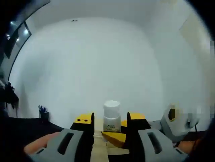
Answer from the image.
Along the viewing direction, how far away is the plain white wall @ (107,60)?
a. 1320 mm
b. 618 mm
b
Along the viewing direction, how far away is the small white cosmetic bottle @ (111,116)?
a. 211 mm
b. 105 mm
b
Along the viewing direction, how far away is the surface at (159,105)?
a. 543 mm
b. 365 mm
a
Along the viewing direction, how far away is the surface at (92,26)?
a. 812 mm
b. 522 mm
c. 1263 mm
d. 1964 mm
a
Along the viewing direction, how far away is the surface at (110,54)?
a. 647 mm
b. 220 mm
c. 377 mm
d. 1111 mm
a
Along the viewing direction, how far away is the surface at (74,40)?
a. 2521 mm
b. 1308 mm
c. 4859 mm
d. 679 mm
d
How far away from the viewer does the surface at (81,25) sit?
a. 1290 mm
b. 809 mm
b
